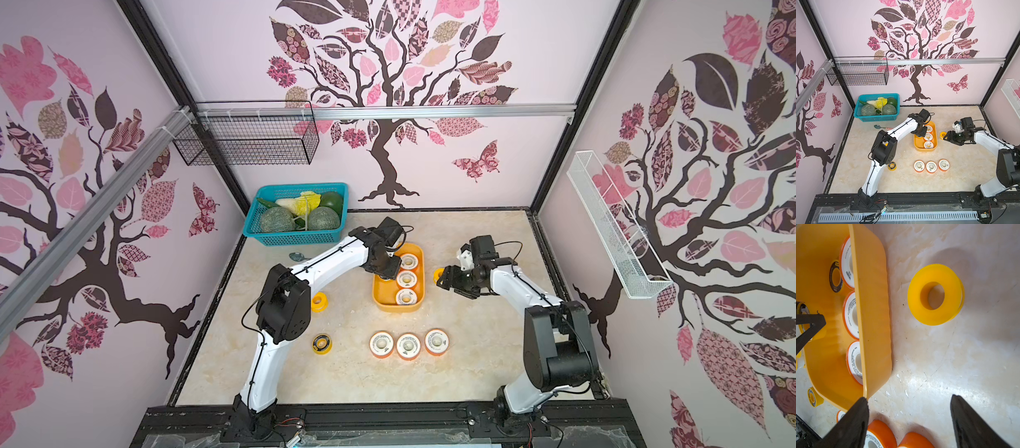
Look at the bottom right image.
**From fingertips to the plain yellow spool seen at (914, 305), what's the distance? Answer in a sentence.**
The straight-line distance between the gripper tips and the plain yellow spool seen at (914, 305) is 9.3 centimetres.

